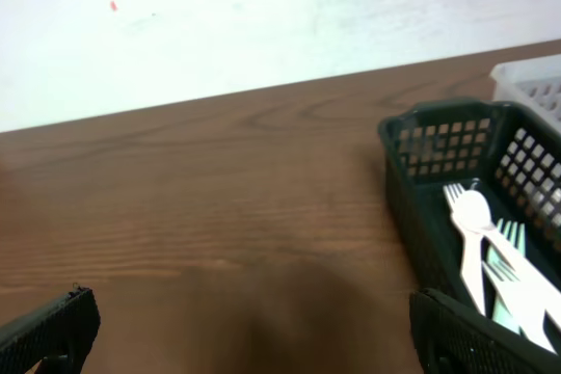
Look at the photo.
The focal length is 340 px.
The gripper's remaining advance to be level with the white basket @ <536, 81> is 28.6 centimeters.
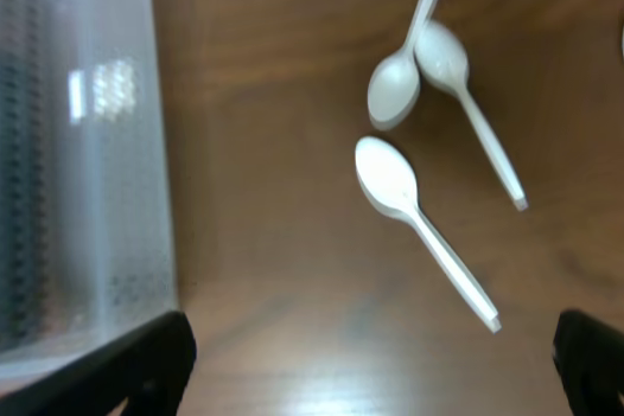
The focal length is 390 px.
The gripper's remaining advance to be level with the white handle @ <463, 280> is 17.1 centimeters.
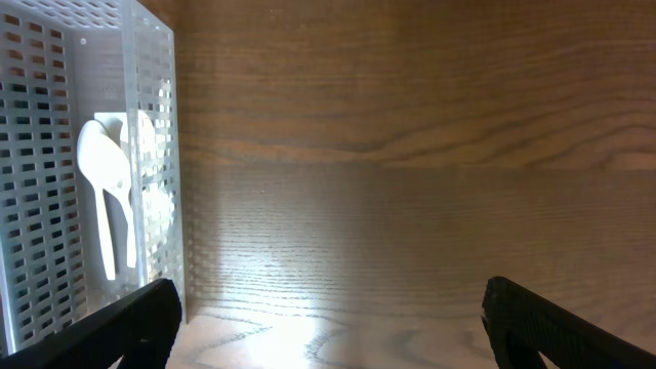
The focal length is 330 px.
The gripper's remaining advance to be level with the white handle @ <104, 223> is 22.4 centimeters.
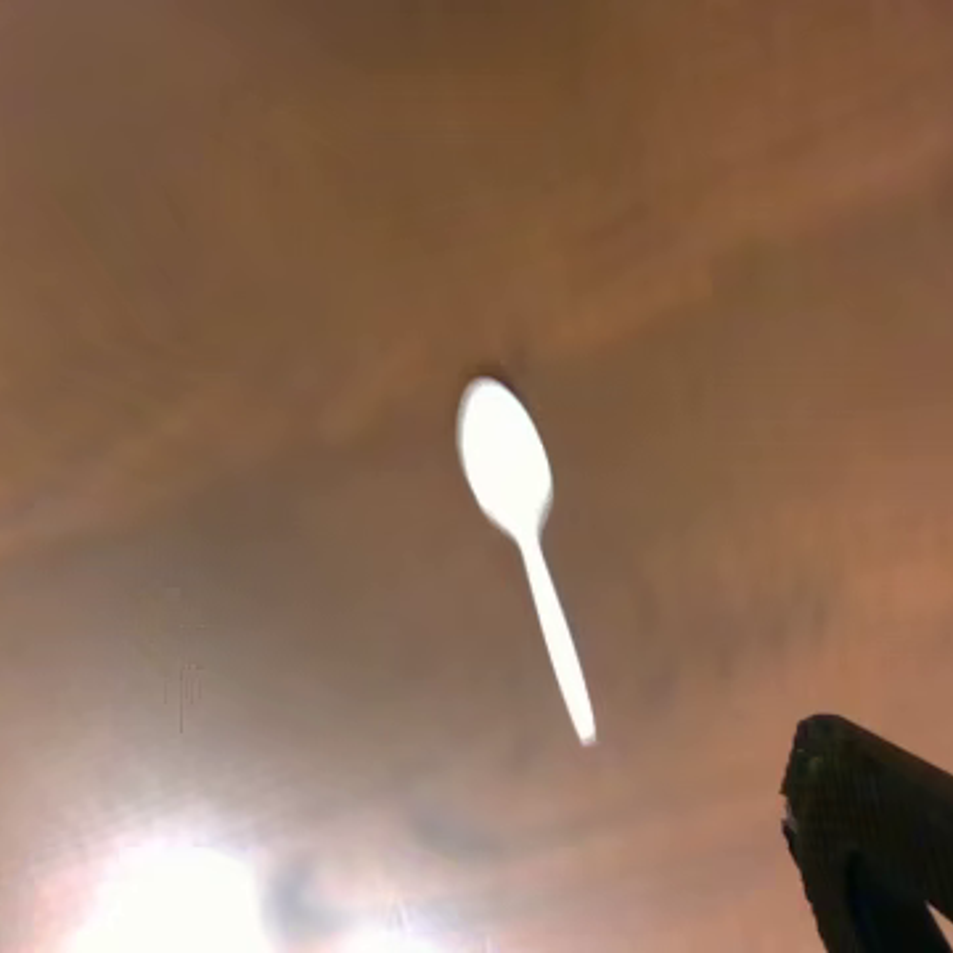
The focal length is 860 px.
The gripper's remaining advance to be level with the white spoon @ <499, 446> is 30.7 centimeters.
